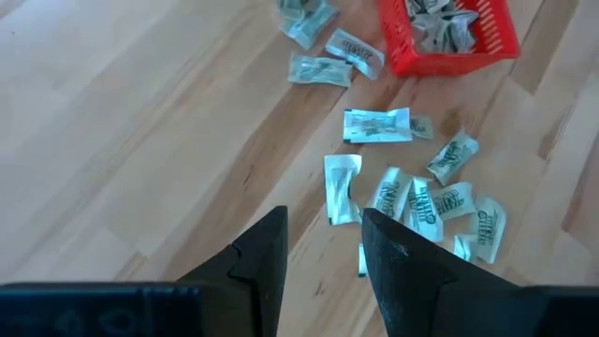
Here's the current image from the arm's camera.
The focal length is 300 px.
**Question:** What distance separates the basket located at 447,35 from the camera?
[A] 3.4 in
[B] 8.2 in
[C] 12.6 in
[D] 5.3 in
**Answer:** C

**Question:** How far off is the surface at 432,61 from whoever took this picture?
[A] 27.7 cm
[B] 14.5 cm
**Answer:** A

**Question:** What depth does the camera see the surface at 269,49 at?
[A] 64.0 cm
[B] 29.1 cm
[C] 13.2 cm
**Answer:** B

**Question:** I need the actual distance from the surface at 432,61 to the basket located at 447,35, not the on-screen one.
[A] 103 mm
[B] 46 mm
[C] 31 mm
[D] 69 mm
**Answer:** D

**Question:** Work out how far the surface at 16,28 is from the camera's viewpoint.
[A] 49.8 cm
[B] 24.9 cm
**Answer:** B

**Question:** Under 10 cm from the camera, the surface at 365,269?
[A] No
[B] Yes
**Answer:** A

